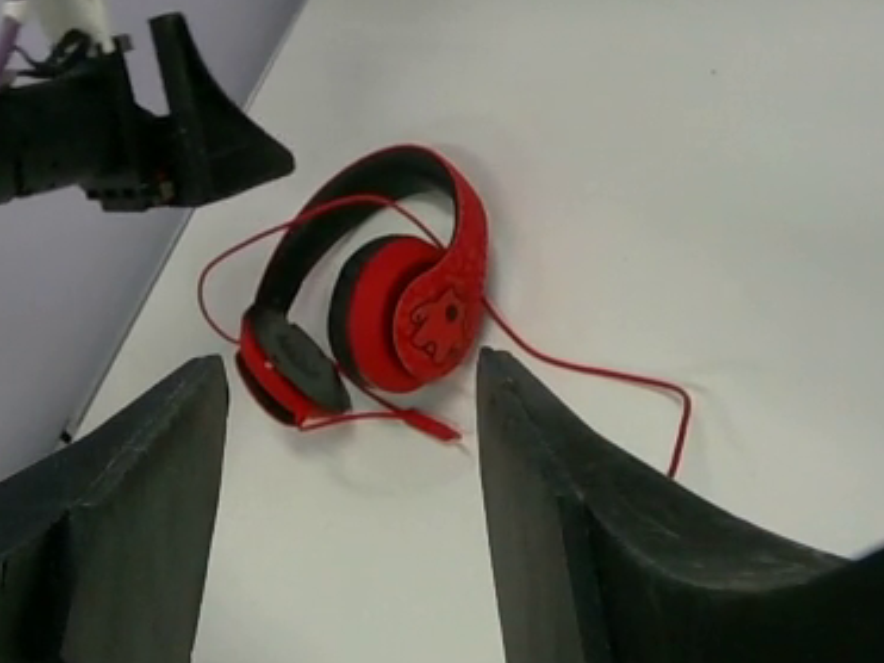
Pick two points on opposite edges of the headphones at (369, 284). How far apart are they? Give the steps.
True size ≈ 15.9 cm
Edges: (239, 349), (486, 226)
Size in the image = √((486 - 239)² + (349 - 226)²) = 276 px
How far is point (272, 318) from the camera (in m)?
0.563
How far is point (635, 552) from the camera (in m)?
0.071
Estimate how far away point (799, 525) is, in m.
0.385
